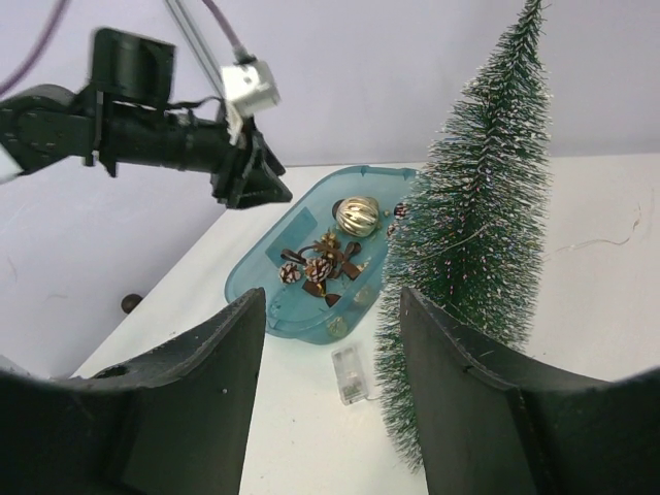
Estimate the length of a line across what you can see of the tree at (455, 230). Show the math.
True span ≈ 8.8 cm
Endpoints: (399, 221), (542, 245)
Span in pixels = √((542 - 399)² + (245 - 221)²) = 145 px
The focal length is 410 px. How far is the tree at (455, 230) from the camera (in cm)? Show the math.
Depth = focal length · true span / span in pixels = 410 · 8.8 / 145 = 24.9 cm
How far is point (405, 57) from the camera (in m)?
0.74
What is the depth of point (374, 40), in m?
0.75
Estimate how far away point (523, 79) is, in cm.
20.9
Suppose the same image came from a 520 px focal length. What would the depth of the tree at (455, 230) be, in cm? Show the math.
Depth = focal length · true span / span in pixels = 520 · 8.8 / 145 = 31.6 cm
